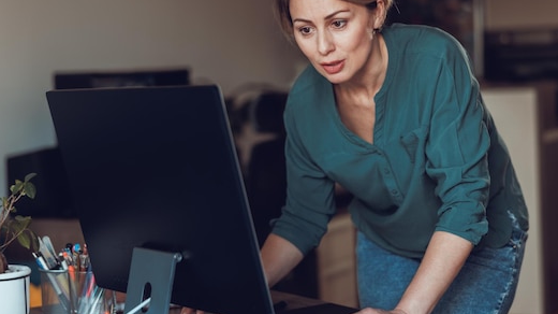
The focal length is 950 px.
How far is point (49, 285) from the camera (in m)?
1.60
